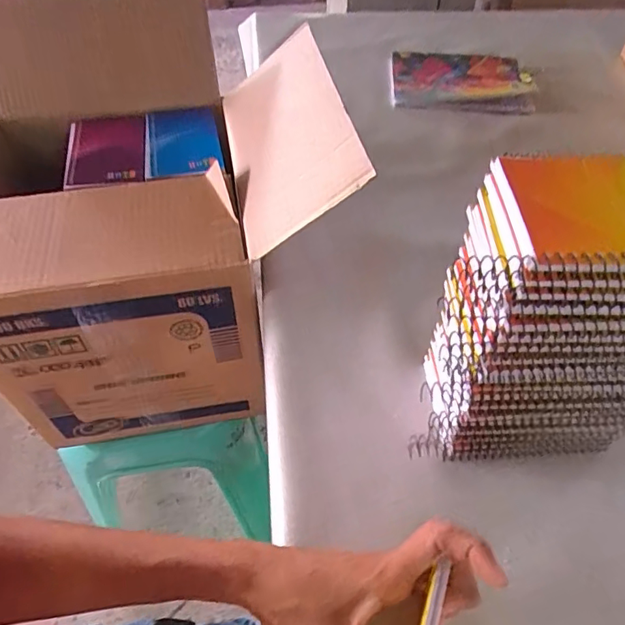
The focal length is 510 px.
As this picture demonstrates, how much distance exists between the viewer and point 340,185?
425 millimetres

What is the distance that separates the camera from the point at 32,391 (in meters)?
0.535

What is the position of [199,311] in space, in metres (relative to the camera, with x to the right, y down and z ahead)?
(-0.108, -0.001, 0.487)

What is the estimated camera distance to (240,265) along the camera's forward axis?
465 mm

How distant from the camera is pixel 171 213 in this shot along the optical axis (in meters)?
0.484

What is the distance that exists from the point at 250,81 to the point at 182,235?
9.18 inches

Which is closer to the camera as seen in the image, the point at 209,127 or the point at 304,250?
the point at 304,250

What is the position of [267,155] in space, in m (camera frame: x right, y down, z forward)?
(-0.047, -0.161, 0.520)

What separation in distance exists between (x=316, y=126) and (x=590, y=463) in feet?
1.203

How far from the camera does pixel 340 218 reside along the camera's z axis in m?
0.529

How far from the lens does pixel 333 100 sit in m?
0.454

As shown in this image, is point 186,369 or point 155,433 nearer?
point 186,369

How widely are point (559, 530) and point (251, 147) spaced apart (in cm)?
45.5

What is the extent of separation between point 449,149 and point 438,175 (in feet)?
0.145

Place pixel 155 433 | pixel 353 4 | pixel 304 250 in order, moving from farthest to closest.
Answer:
pixel 353 4, pixel 155 433, pixel 304 250

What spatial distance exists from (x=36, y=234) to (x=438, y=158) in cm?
45.1

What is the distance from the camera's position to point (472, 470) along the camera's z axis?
1.277ft

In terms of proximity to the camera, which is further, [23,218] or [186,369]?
[186,369]

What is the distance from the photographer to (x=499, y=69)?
72.2 cm

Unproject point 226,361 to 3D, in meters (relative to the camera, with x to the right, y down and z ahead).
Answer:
(-0.095, 0.053, 0.554)

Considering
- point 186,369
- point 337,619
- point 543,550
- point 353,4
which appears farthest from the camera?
point 353,4

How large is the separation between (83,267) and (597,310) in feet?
1.299

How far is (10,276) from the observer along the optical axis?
1.459ft
